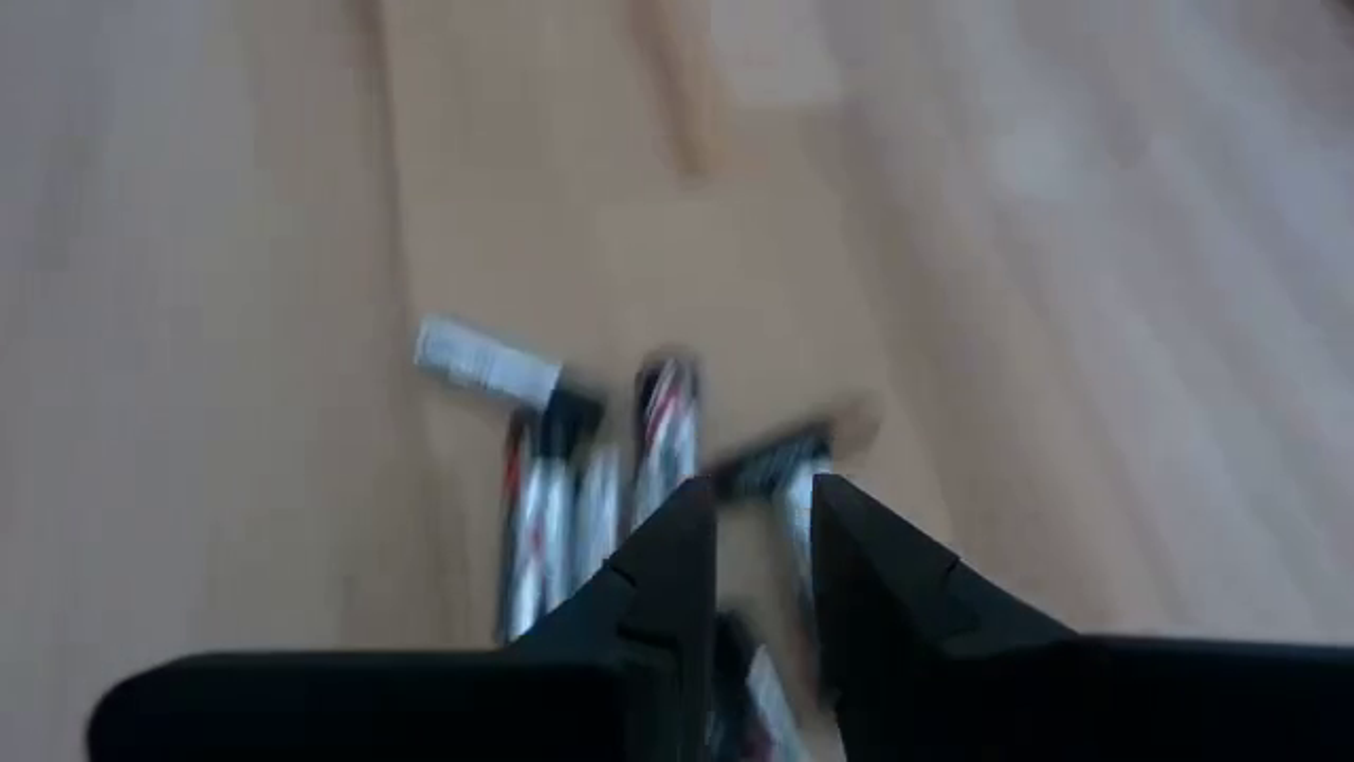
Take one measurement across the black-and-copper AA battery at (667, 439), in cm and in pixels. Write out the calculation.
Physical size ≈ 1.3 cm
Opposite edges: (637, 438), (696, 440)
Apparent size = √((696 - 637)² + (440 - 438)²) = 59 px
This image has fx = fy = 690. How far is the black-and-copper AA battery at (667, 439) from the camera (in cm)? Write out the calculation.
Depth = focal length × physical size / apparent size = 690 × 1.3 / 59 = 15.2 cm
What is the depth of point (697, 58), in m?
0.21
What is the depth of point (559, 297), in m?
0.17
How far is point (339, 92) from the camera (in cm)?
17.9
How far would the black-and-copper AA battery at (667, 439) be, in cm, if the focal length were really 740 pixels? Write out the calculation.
Depth = focal length × physical size / apparent size = 740 × 1.3 / 59 = 16.3 cm
